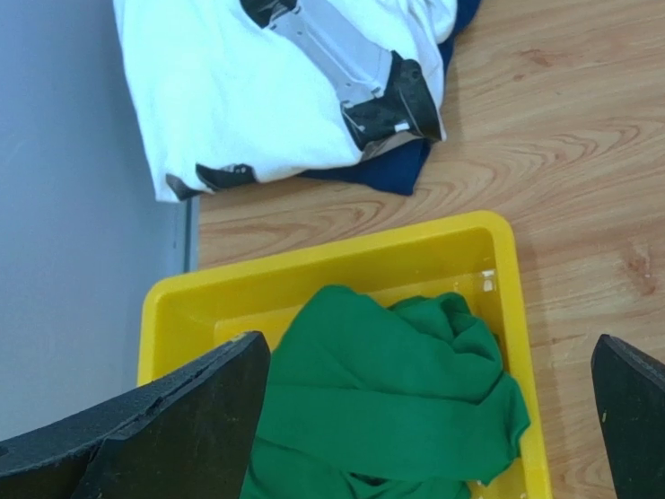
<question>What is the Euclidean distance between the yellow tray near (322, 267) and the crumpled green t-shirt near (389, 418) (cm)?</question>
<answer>around 11.2 cm</answer>
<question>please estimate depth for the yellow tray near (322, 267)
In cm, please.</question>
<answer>around 37.6 cm</answer>
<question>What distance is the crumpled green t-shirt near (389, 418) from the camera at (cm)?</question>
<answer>around 30.2 cm</answer>
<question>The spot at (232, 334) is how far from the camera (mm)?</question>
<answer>around 447 mm</answer>
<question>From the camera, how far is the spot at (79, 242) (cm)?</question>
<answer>around 46.3 cm</answer>
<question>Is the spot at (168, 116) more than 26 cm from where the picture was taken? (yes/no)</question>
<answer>yes</answer>
